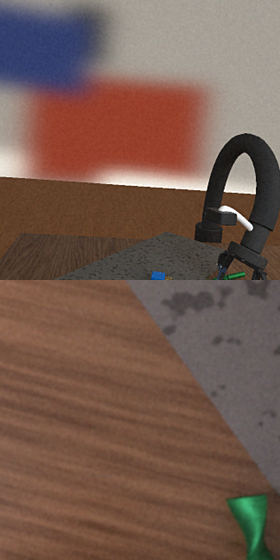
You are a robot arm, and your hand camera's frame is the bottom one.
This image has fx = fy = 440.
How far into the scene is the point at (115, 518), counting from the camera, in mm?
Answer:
155 mm
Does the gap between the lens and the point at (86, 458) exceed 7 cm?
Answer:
Yes
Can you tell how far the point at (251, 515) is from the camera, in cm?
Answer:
14.9 cm
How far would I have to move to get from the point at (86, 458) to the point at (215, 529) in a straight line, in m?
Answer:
0.051 m
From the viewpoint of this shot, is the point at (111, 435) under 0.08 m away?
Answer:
No
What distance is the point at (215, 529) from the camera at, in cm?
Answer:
15.8 cm
